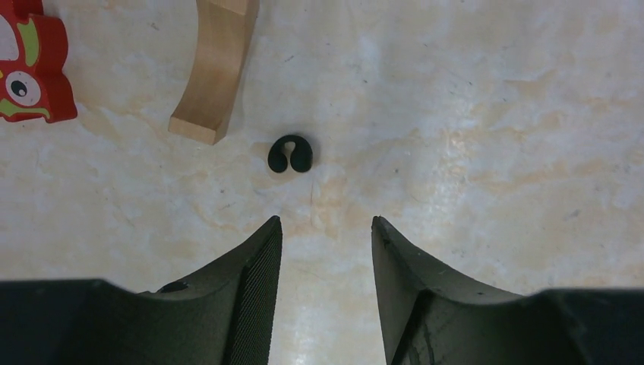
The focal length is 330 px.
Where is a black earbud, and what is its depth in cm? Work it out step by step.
Pixel: (302, 151)
Endpoints: (269, 153), (312, 153)
Apparent size = 312 - 269 = 43 px
True size ≈ 2.5 cm
Depth = focal length · true size / apparent size = 330 · 2.5 / 43 = 19.2 cm
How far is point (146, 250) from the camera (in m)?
0.22
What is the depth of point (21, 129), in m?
0.20
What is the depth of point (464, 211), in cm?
21.2
